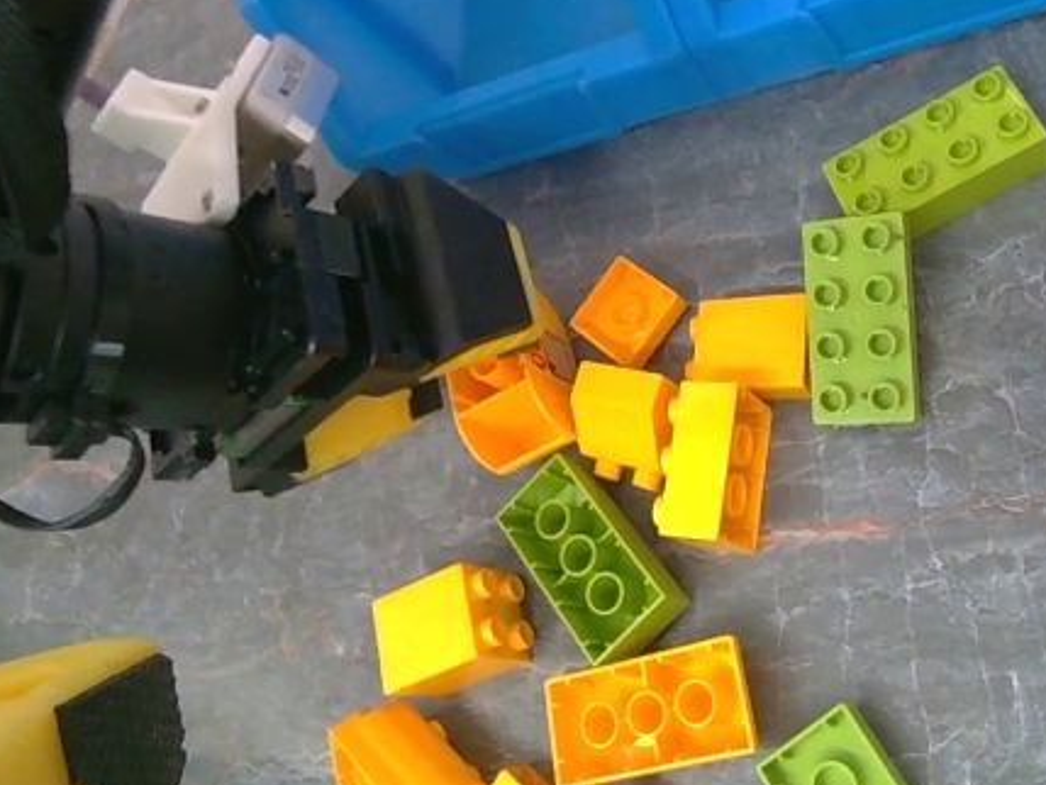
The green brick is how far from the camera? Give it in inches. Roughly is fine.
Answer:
Approx. 12in
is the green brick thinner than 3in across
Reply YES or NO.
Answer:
YES
